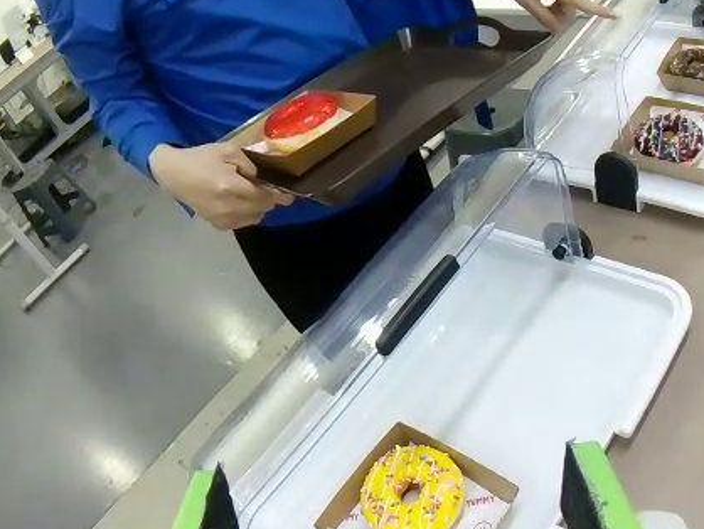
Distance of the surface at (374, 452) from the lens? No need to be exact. It's about 2 feet away.
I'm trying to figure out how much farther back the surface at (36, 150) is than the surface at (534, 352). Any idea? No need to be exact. It's 12 feet farther away.
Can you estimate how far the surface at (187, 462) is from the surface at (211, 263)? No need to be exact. Looks like 3 feet.
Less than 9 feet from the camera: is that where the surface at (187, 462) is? yes
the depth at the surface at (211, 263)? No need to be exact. Maybe 8 feet.
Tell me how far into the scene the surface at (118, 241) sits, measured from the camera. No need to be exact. 10 feet.
